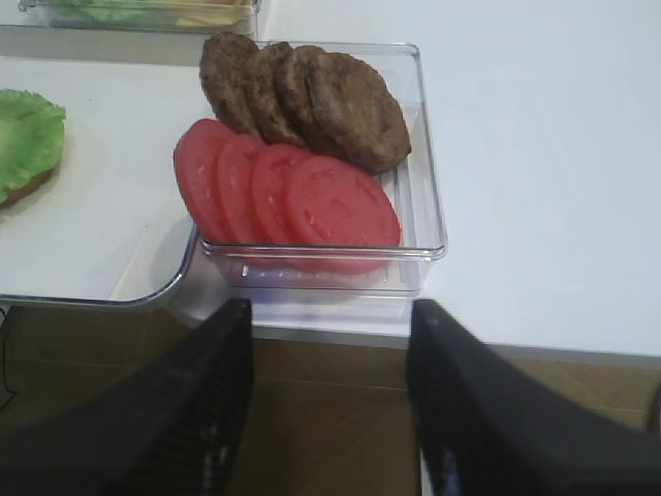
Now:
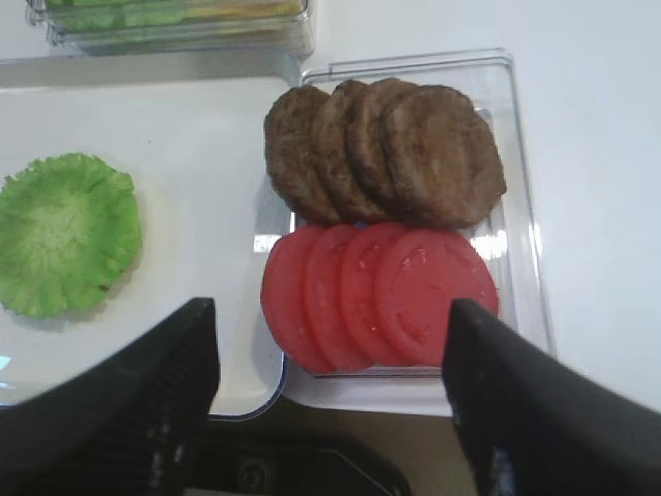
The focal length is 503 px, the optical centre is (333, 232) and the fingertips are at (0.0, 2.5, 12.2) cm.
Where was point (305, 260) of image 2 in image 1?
[222, 143]
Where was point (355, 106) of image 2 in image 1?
[286, 58]
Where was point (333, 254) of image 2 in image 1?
[248, 158]
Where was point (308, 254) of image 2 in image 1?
[225, 140]
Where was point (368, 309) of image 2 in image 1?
[276, 203]
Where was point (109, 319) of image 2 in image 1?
[2, 232]
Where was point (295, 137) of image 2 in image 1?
[230, 60]
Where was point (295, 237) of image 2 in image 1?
[216, 127]
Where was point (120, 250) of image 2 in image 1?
[35, 162]
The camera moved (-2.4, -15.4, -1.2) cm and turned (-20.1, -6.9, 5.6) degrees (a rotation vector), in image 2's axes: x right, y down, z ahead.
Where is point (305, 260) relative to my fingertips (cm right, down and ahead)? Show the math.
Match in image 1: (222, 143)
Lens distortion: small
With the camera's turn undone = (222, 143) rotated by (20.1, 6.9, -5.6) degrees = (256, -45)
Shift in y = -45 - 260 = -305 px
Pixels from centre = -45 - 232 = -277 px
Depth = (focal length * move down - pixels from centre * move ahead) / shift = (503 * (-15.4) - (-277) * (-1.2)) / (-305) = (-7746.2 - 332.4) / (-305) = -8078.6 / (-305) = 26.5 cm
Right of the camera = (x - centre x) * depth / focal length = (305 - 333) * 26.5 / 503 = -1.5 cm
Down from the camera = (y - centre y) * depth / focal length = (260 - 232) * 26.5 / 503 = 1.5 cm
From the fingertips = (right, down, depth) - fingertips = (-1.5, 1.5, 26.5) - (0.0, 2.5, 12.2) = (-1.5, -1.0, 14.3) cm
Between the fingers? no
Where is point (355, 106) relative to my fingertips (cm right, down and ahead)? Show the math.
Match in image 1: (286, 58)
Lens distortion: small
With the camera's turn undone = (286, 58) rotated by (20.1, 6.9, -5.6) degrees = (314, -171)
Shift in y = -171 - 106 = -277 px
Pixels from centre = -171 - 232 = -403 px
Depth = (focal length * move down - pixels from centre * move ahead) / shift = (503 * (-15.4) - (-403) * (-1.2)) / (-277) = (-7746.2 - 483.6) / (-277) = -8229.8 / (-277) = 29.7 cm
Right of the camera = (x - centre x) * depth / focal length = (355 - 333) * 29.7 / 503 = 1.3 cm
Down from the camera = (y - centre y) * depth / focal length = (106 - 232) * 29.7 / 503 = -7.4 cm
From the fingertips = (right, down, depth) - fingertips = (1.3, -7.4, 29.7) - (0.0, 2.5, 12.2) = (1.3, -9.9, 17.5) cm
Between the fingers? no
